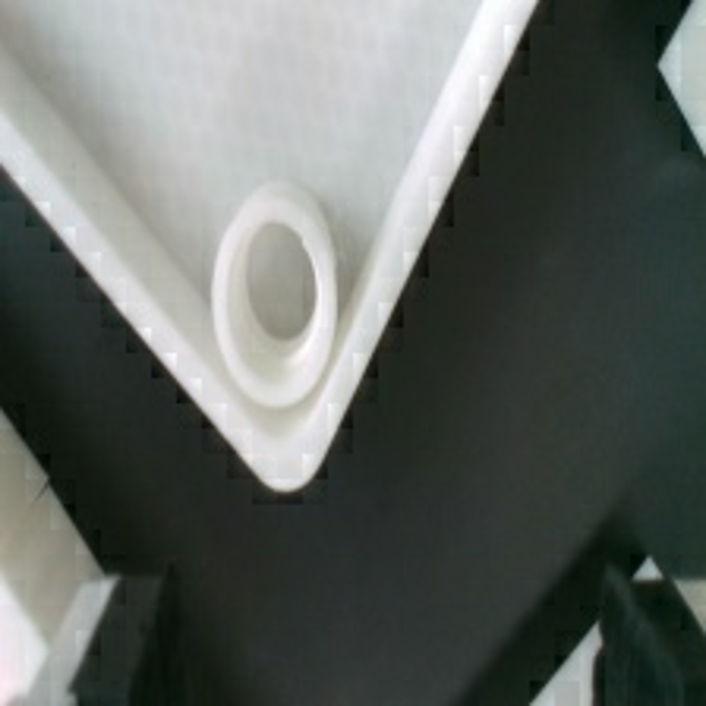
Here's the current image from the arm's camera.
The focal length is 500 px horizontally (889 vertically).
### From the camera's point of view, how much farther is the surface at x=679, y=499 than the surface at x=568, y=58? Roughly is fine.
26 millimeters.

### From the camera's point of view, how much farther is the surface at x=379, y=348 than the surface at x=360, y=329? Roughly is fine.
27 millimeters.

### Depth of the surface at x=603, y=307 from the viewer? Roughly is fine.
169 millimeters.

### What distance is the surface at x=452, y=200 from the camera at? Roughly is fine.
160 millimeters.

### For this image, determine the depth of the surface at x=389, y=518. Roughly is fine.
176 millimeters.

